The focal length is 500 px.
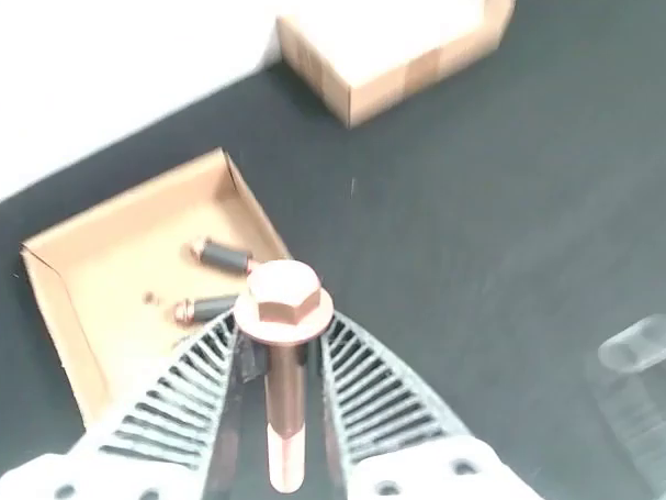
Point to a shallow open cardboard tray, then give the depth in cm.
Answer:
[116, 262], 44.6 cm

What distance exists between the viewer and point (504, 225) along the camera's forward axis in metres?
0.468

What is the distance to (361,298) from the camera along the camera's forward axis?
427 millimetres

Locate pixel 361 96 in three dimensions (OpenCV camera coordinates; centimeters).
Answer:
(2.9, -15.4, 50.0)

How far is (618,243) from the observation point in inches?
18.14

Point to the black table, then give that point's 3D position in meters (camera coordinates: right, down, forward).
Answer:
(476, 230), at (0.133, -0.018, 0.464)

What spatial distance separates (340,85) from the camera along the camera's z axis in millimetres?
495

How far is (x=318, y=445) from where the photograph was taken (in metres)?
0.370

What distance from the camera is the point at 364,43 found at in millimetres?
551

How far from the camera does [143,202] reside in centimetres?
43.5

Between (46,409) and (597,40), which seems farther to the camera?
(597,40)

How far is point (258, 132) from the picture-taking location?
1.708ft

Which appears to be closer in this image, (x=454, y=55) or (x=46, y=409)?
(x=46, y=409)

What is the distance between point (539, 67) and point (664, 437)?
1.317 feet

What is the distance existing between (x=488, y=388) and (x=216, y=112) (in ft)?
1.255

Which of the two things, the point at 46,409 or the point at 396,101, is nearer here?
the point at 46,409

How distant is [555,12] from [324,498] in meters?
0.612

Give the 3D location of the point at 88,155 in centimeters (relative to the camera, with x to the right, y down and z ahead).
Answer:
(-25.5, -9.8, 51.5)

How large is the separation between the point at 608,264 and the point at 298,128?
0.322 m
